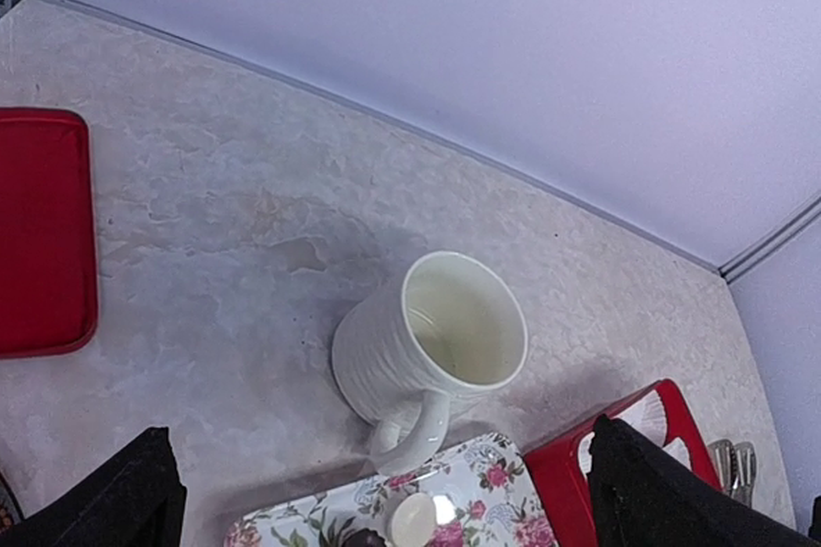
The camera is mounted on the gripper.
Slicing the image top to bottom at a point between the red lid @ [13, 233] and the cream mug, would the red lid be in the right or left half?
Answer:
Left.
Would the red lid survive a crop that discards everything to the left of the gripper?
Answer:
No.
Would turning the camera to the right make the red box @ [563, 490] drift toward the edge of the frame?
Answer:
No.
If this photo were flipped upside down, would the cream mug appear above the red lid?
Answer:
Yes.
If you stood in front of the camera looking at it, would the red box @ [563, 490] be on your right?
Answer:
No.
